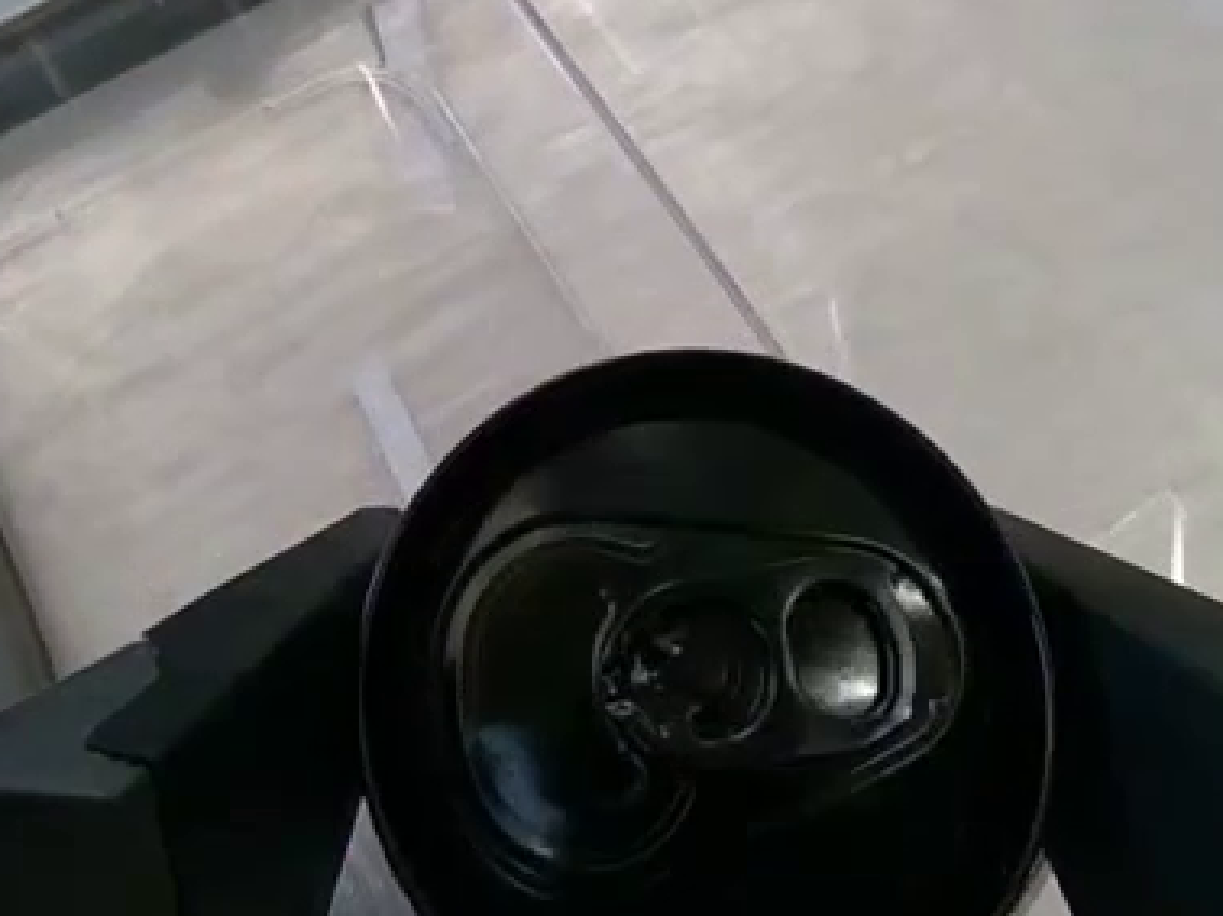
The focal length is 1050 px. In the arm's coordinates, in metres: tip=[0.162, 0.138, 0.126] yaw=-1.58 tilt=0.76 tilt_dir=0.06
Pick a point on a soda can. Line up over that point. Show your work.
Soda can: pixel (706, 642)
Spot straight below the gripper: (696, 560)
Offset right in the image ~ 0.000 m
Offset up in the image ~ -0.012 m
Image right, in the arm's axes = (cos(yaw), sin(yaw)) = (cos(-1.58), sin(-1.58)) = (-0.009, -1.000)
Image up, in the arm's axes = (-sin(yaw), cos(yaw)) = (1.000, -0.009)
Move = offset right * image right + offset up * image up = 0.000 * (-0.009, -1.000) + (-0.012) * (1.000, -0.009) = (-0.012, 0.000) m
Goal = tip + move = (0.162, 0.138) + (-0.012, 0.000) = (0.150, 0.138) m
Distance to move = sqrt((-0.012)**2 + 0.000**2) = 0.012 m
Lined up already (within 0.02 m)? 0.012 < 0.02, so yes
